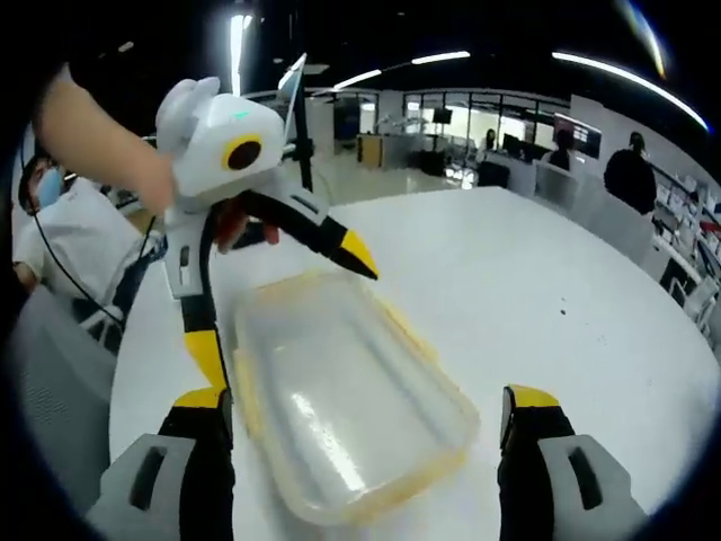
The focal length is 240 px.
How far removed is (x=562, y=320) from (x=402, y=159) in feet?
16.165

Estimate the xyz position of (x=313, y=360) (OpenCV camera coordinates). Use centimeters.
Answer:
(-4.9, 7.9, 21.7)

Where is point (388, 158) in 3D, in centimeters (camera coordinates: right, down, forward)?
(47.8, -241.4, 439.2)

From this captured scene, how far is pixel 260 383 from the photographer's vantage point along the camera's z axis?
0.191 metres

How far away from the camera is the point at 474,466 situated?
12.7 centimetres

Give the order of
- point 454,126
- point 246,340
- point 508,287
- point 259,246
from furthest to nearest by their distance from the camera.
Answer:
point 454,126 → point 259,246 → point 508,287 → point 246,340

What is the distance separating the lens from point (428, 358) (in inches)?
8.54

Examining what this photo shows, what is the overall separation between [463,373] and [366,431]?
0.105m

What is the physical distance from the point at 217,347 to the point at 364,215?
0.437 metres

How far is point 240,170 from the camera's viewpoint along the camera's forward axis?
0.401 feet

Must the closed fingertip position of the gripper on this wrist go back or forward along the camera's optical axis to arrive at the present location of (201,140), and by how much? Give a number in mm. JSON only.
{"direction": "back", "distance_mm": 37}

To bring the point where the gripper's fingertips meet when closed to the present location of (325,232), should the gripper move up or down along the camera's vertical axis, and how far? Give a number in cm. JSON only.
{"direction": "up", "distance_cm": 9.2}

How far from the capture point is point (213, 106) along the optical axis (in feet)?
0.298

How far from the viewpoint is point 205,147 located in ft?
0.310

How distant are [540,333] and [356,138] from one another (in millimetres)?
5535

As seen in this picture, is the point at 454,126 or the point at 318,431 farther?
the point at 454,126

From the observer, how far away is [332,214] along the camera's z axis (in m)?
0.513

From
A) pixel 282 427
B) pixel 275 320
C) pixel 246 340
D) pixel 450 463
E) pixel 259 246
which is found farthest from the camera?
pixel 259 246

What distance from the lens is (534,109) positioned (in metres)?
3.169

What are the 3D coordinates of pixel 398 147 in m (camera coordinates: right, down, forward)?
(0.686, -2.653, 4.306)

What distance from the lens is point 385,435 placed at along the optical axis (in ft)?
0.516

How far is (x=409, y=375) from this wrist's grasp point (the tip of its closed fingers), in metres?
0.088

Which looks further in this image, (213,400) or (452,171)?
(452,171)

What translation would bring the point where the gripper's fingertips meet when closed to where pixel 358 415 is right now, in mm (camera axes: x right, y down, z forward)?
(-16, 57, 45)

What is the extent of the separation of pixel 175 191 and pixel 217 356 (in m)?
0.107
